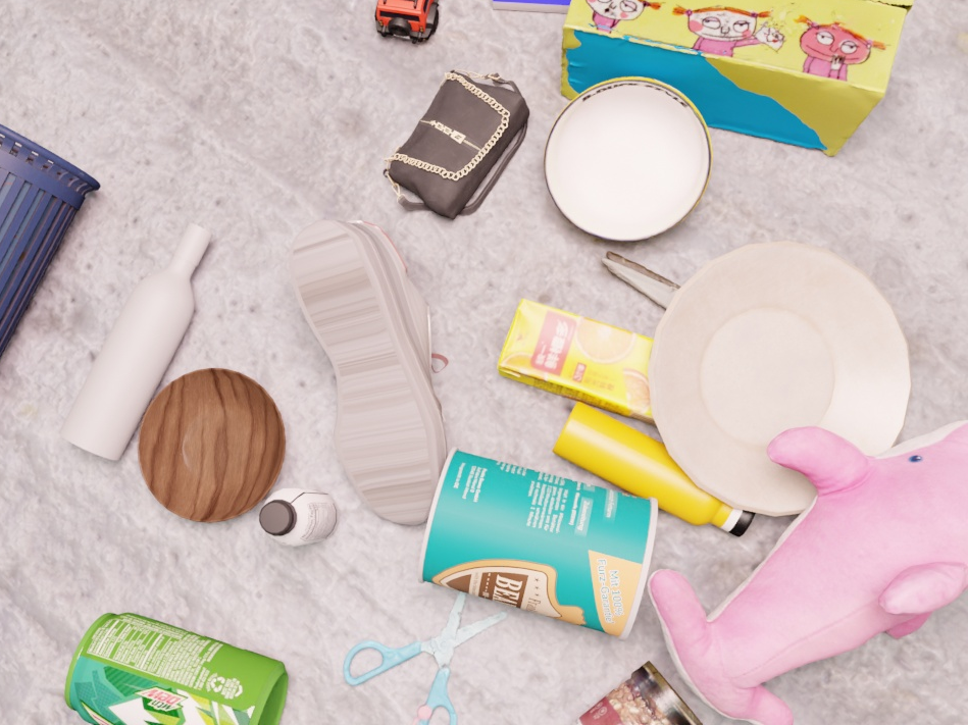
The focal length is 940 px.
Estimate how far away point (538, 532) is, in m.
0.61
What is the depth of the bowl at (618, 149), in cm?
69.4
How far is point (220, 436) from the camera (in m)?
0.72
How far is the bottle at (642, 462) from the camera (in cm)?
67.8
